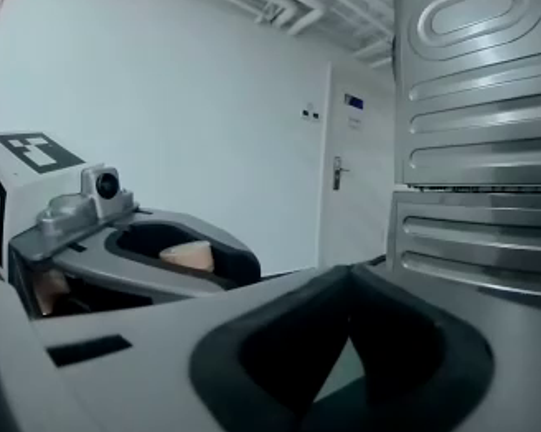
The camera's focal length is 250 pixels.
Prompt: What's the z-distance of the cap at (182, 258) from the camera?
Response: 0.158 metres

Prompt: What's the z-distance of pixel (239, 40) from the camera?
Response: 1.697 metres

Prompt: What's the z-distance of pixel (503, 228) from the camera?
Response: 0.367 metres

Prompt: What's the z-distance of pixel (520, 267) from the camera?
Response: 0.342 metres

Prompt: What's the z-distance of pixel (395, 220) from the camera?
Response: 0.617 metres

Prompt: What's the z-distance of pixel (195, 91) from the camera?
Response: 1.647 metres

